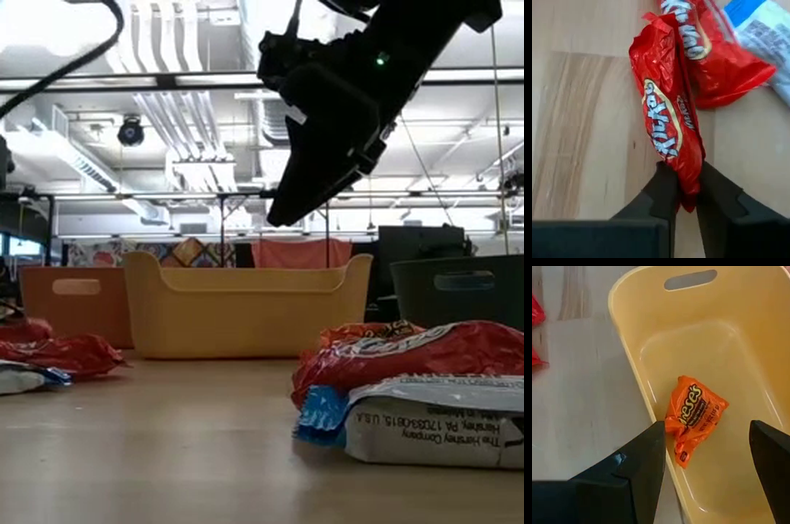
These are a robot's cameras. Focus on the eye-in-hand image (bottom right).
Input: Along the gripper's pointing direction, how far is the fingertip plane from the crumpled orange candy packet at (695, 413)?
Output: 8.4 centimeters
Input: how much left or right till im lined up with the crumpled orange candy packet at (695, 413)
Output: Left: 0.8 centimeters
